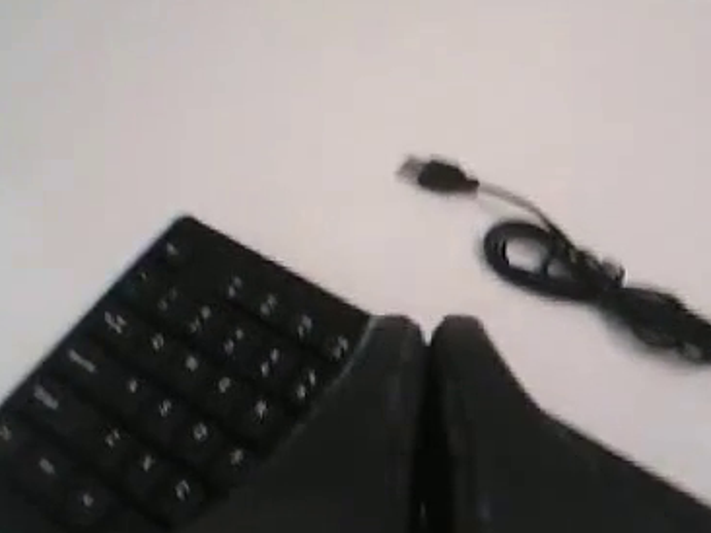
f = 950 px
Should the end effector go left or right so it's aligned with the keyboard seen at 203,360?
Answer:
left
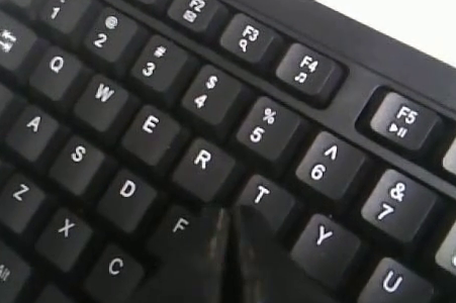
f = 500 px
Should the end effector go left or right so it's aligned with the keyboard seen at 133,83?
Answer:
left
